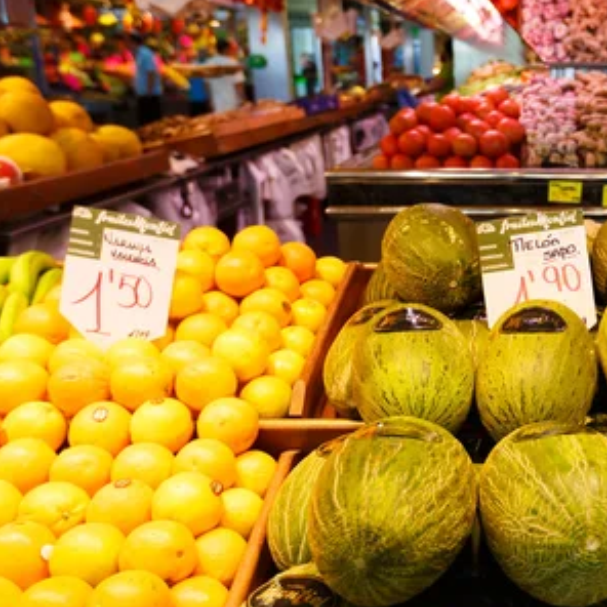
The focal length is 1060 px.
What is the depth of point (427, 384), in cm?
114.2
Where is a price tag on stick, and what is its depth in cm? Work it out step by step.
Pixel: (119, 275)
Endpoints: (107, 347), (126, 214)
Size in pixels = √((126 − 107)² + (347 − 214)²) = 134 px
Physical size ≈ 21.4 cm
Distance from the camera = focal length × physical size ÷ size in pixels = 1060 × 21.4 ÷ 134 = 169.3 cm
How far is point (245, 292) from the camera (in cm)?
184.7
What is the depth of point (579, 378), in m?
1.160
